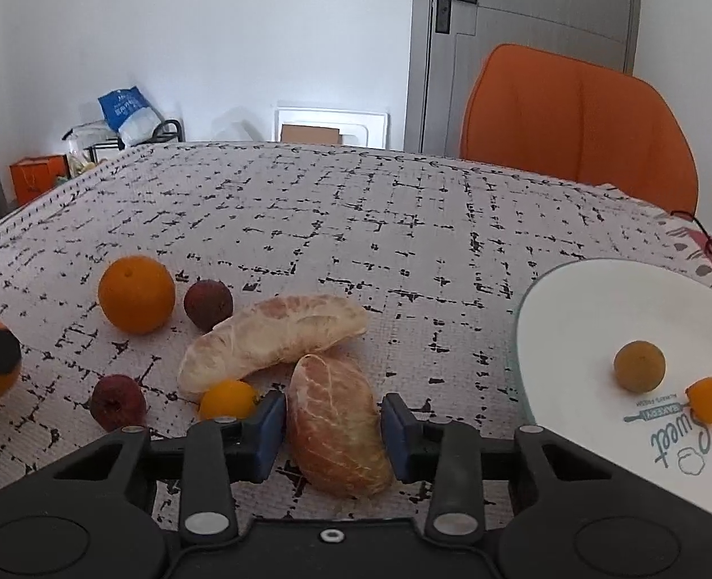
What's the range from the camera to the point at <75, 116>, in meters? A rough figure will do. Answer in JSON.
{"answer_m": 1.75}
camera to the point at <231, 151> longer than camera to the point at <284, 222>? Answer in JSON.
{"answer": true}
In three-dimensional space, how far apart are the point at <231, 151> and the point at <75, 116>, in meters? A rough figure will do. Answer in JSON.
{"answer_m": 2.00}
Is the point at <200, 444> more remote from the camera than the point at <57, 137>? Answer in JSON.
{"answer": false}
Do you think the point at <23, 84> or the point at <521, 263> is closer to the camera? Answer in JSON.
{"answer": "point at <521, 263>"}
